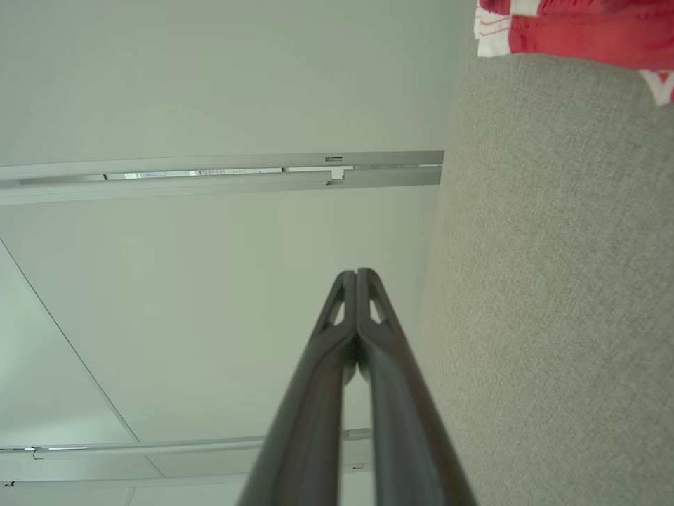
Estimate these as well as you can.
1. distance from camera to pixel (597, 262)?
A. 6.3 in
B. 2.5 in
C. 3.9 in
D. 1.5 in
A. 6.3 in
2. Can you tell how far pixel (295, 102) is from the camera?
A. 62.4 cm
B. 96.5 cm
A. 62.4 cm
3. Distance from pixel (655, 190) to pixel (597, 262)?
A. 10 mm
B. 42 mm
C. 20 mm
B. 42 mm
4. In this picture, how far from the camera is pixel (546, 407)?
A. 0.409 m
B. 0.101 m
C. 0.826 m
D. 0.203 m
D. 0.203 m
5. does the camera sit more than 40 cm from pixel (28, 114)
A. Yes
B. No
A. Yes
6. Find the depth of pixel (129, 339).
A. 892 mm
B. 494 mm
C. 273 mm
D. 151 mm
A. 892 mm
